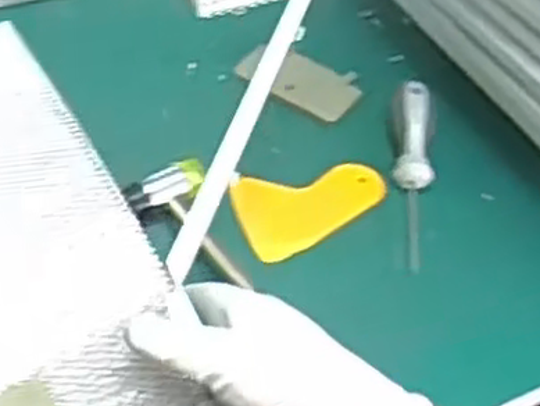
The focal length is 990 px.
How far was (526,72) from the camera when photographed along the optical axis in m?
0.631

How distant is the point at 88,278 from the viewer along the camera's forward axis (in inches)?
20.61

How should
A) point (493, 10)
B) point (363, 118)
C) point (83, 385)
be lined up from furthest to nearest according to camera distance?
point (363, 118)
point (493, 10)
point (83, 385)

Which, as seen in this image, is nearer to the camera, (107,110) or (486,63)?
(486,63)

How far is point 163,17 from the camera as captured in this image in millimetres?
767

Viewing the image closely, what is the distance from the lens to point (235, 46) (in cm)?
74.5

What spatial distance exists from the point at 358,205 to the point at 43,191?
0.209 m

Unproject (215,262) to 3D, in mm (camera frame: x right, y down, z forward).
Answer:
(-33, 36, 595)

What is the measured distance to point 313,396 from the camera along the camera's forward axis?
0.441 meters

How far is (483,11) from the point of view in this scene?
0.645 metres

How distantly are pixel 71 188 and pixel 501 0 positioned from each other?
28.5 centimetres

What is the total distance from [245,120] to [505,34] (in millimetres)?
180

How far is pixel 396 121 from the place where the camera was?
693mm

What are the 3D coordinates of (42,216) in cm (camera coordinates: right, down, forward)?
(-12.9, 0.7, 55.0)

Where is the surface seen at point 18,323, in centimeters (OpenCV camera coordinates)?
(-13.3, 6.3, 50.8)

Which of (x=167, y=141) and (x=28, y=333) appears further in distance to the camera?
(x=167, y=141)

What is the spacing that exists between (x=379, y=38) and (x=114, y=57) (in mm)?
203

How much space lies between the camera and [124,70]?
75.6 cm

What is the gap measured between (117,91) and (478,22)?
266mm

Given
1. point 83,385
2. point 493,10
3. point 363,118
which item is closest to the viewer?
point 83,385

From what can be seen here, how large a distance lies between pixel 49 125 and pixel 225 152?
0.118 metres

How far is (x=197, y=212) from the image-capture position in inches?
21.22
